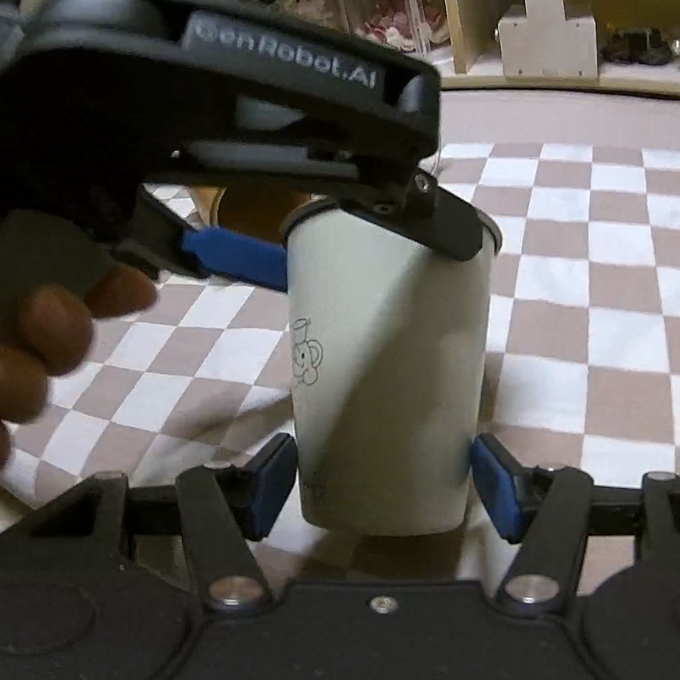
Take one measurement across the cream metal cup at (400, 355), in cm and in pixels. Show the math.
Actual size ≈ 5.3 cm
Endpoints: (292, 361), (485, 351)
Size in the image = √((485 - 292)² + (361 - 351)²) = 193 px
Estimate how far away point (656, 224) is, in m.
0.279
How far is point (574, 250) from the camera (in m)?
0.277
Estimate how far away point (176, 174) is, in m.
0.096
